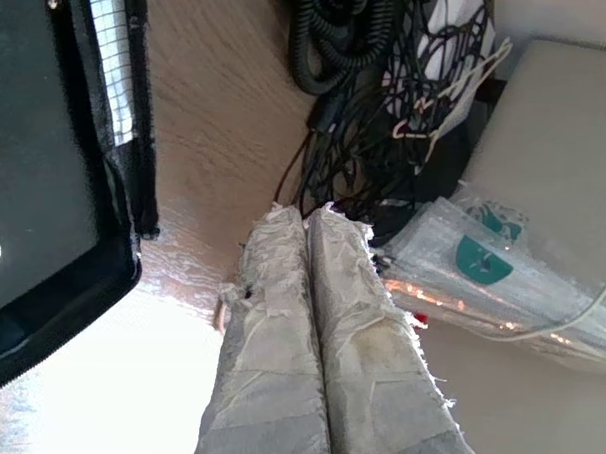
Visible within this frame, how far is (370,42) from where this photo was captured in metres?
0.710

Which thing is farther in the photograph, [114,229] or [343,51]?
[343,51]

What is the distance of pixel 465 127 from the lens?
3.514 ft

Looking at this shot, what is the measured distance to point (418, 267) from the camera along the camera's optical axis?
76.8 centimetres

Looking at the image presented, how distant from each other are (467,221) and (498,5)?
453mm

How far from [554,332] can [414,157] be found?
37.4 centimetres

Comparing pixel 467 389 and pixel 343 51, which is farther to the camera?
pixel 467 389

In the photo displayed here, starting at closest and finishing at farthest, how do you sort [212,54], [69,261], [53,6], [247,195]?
[53,6] < [69,261] < [212,54] < [247,195]

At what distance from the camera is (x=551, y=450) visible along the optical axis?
0.820m

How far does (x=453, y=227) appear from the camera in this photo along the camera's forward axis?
786 mm

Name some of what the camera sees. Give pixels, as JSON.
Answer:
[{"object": "clear plastic bag", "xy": [498, 265]}]

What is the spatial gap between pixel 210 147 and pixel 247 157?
0.076 m

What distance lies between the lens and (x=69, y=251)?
278 mm

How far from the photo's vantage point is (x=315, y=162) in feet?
2.611

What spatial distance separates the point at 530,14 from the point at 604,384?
629 millimetres

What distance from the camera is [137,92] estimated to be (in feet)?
0.871

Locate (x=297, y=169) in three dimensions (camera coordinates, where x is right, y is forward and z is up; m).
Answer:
(-0.007, 0.777, 0.081)

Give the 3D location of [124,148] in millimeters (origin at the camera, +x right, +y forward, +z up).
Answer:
(-91, 274, 40)
